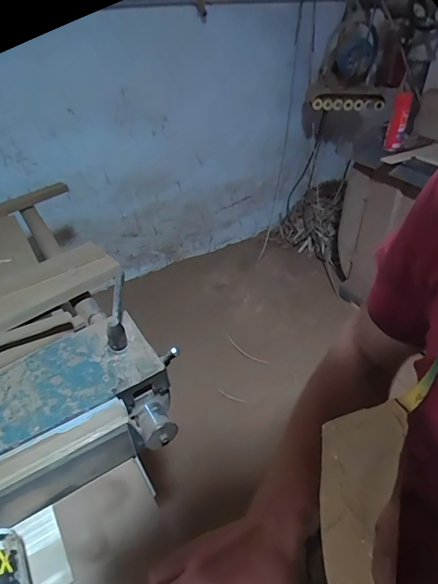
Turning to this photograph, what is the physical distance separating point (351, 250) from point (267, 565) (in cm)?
181.4

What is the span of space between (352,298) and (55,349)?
5.967 ft

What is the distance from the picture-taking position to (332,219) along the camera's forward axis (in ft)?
8.638

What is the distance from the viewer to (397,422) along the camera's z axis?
0.826ft

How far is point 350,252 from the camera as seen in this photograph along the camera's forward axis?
6.569ft

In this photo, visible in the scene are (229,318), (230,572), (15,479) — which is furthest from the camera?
(229,318)

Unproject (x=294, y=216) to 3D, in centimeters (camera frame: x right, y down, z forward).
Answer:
(57.1, -57.1, 287.5)

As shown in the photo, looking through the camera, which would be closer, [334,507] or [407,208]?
[334,507]

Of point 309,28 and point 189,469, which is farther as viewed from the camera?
point 309,28

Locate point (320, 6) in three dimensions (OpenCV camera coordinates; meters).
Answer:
(0.570, -1.596, 2.131)

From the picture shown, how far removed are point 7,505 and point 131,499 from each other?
0.487 ft

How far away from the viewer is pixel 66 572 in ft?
1.445

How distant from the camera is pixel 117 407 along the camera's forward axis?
525mm

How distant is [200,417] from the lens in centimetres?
179.6

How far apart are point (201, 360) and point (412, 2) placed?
167.4cm

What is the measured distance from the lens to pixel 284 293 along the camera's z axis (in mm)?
2246

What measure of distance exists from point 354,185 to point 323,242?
2.615 ft

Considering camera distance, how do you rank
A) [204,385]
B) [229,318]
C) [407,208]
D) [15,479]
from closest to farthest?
[15,479], [407,208], [204,385], [229,318]

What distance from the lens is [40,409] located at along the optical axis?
0.567 m

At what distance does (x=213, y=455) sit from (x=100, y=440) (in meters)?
1.385

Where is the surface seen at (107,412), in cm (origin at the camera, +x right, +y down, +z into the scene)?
(-15.2, 16.4, 51.9)

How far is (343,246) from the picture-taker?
201.0cm

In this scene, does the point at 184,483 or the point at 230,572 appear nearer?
the point at 230,572
